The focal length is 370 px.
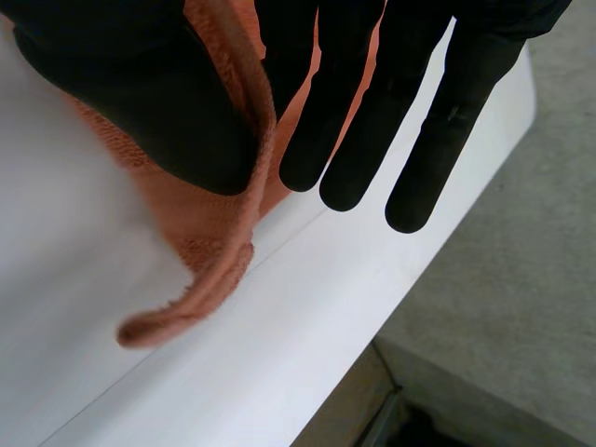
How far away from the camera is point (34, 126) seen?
162mm

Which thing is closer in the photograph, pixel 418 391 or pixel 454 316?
pixel 454 316

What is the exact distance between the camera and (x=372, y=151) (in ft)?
0.44

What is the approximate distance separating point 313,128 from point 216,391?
175 mm

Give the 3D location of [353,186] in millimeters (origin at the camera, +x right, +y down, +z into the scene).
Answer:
(21, -12, 134)

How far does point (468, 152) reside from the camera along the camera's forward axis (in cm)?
44.4

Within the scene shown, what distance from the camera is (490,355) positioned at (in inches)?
40.82

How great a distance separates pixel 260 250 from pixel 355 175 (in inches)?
4.95

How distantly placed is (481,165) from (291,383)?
37.0cm

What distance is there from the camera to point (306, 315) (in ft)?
0.89

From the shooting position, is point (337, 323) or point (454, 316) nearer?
point (337, 323)

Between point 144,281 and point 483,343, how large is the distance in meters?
1.08

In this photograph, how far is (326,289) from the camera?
0.29 meters

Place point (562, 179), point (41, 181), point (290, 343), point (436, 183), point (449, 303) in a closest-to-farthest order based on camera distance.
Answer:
point (436, 183)
point (41, 181)
point (290, 343)
point (562, 179)
point (449, 303)

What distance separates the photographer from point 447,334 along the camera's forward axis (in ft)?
3.65

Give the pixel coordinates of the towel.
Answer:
(200, 233)

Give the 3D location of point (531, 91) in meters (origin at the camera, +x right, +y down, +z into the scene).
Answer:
(0.395, -0.215, 0.607)

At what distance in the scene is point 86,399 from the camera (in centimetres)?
18.3
